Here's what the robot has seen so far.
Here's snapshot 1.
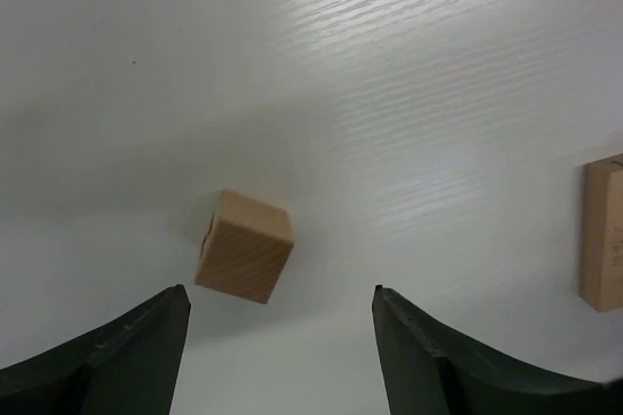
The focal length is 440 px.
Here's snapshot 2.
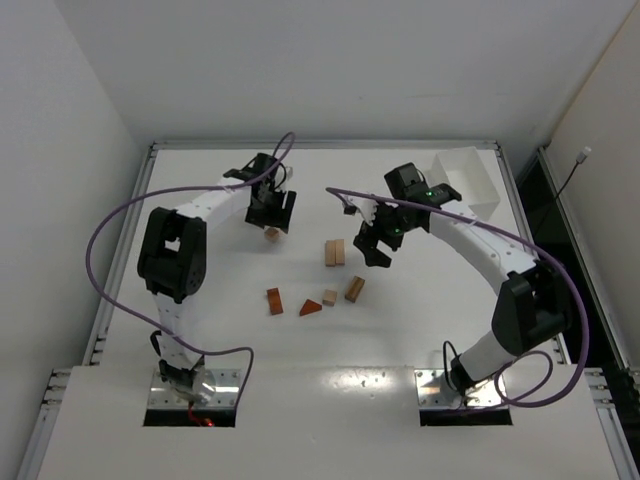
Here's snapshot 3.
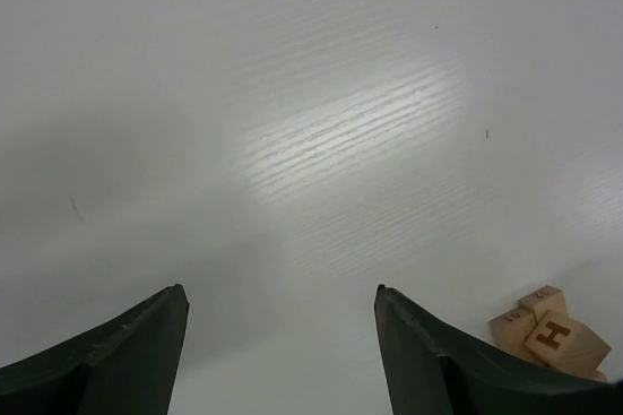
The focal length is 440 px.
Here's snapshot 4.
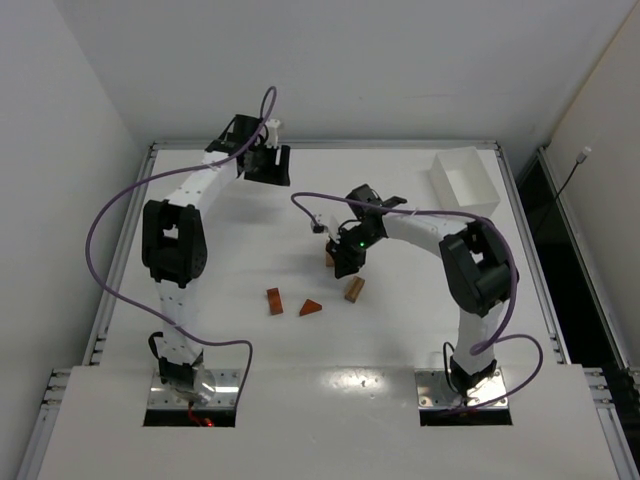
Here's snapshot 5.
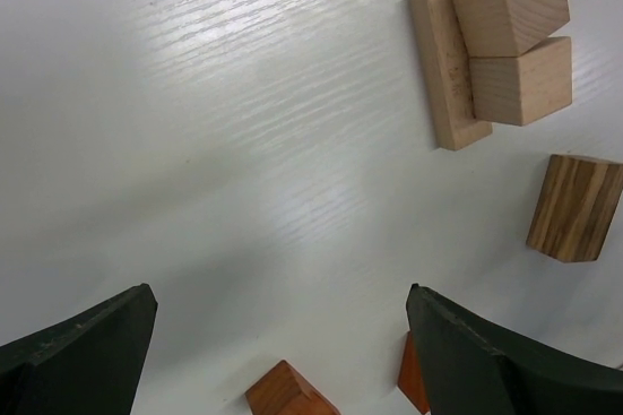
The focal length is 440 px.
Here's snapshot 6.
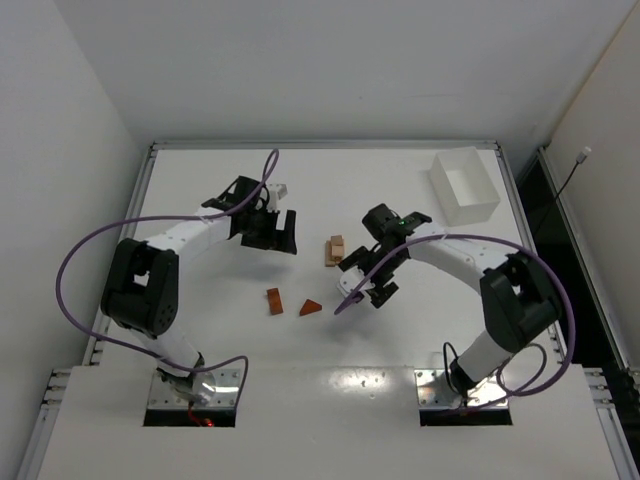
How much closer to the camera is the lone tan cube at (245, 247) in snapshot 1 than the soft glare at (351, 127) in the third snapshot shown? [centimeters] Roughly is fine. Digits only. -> 10
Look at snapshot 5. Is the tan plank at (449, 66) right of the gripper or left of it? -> right
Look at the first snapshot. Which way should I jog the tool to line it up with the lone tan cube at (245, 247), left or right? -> left
